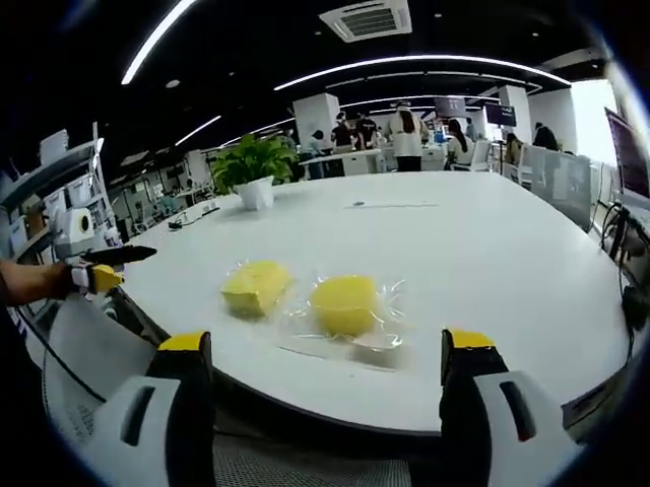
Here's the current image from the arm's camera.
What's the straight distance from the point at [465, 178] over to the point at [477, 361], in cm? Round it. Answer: Approx. 99 cm
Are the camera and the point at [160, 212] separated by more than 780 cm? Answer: Nope
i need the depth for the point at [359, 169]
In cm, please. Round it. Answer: Approx. 315 cm
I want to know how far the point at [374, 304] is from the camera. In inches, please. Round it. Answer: Approx. 9 in
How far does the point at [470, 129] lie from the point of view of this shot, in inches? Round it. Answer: Approx. 176 in
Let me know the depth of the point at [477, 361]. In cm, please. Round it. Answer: Approx. 6 cm
